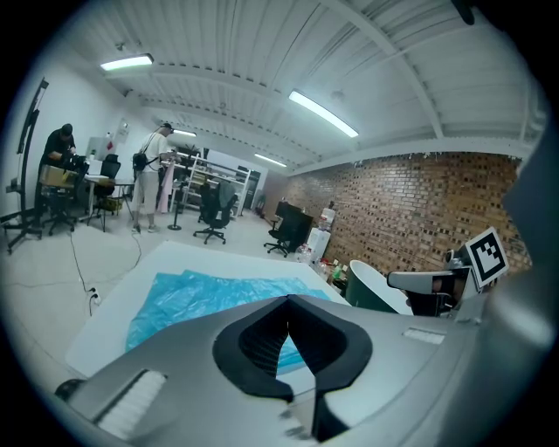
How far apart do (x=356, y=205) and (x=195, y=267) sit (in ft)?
7.836

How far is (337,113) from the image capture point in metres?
1.681

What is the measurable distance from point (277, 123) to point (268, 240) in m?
2.860

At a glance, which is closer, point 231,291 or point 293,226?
point 231,291

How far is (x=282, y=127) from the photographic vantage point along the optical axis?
8.716ft

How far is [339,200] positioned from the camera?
2533mm

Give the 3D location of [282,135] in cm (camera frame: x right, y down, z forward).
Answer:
(-2.4, -231.3, 301.2)

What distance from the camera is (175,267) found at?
372mm

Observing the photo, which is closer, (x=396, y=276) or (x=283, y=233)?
(x=396, y=276)

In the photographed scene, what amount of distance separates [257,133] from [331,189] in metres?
2.361

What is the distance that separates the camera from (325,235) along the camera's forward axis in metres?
2.412

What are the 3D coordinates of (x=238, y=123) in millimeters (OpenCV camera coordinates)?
(-1118, -2566, 2739)

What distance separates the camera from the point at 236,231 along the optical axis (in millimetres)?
3305

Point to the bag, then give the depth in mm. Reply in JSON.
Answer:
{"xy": [196, 301], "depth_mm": 287}

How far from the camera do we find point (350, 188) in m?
2.322

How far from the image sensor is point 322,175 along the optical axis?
323.1 cm

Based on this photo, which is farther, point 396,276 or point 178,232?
point 178,232

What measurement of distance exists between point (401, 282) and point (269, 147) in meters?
4.578
